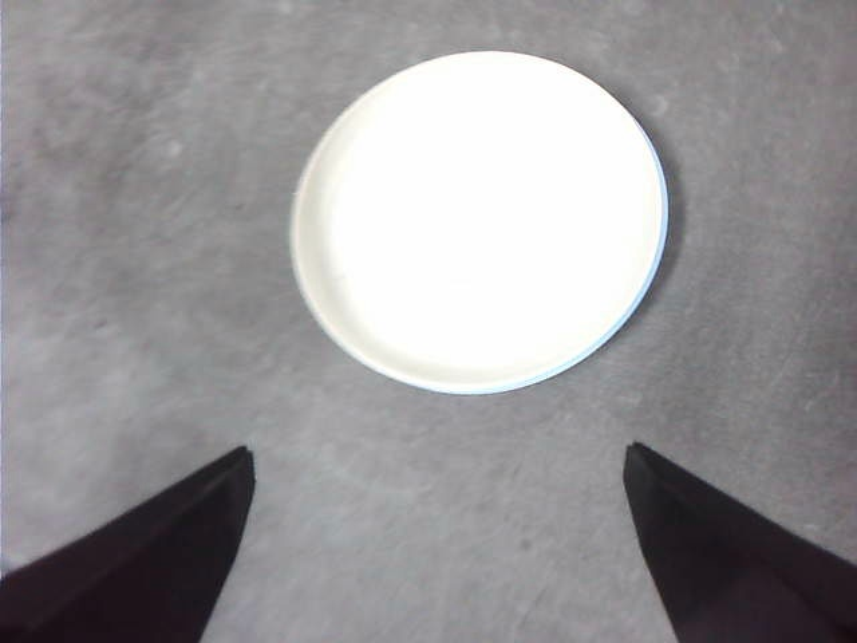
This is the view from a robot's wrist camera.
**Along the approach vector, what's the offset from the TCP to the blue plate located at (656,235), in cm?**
20.5 cm.

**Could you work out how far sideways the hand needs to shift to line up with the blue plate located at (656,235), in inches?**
Right: 4.4 in.

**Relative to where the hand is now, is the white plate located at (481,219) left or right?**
Right.

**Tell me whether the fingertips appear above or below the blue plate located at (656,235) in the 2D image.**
Below.

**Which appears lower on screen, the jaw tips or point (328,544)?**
Point (328,544).

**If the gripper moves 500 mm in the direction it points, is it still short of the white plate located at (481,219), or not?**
No.

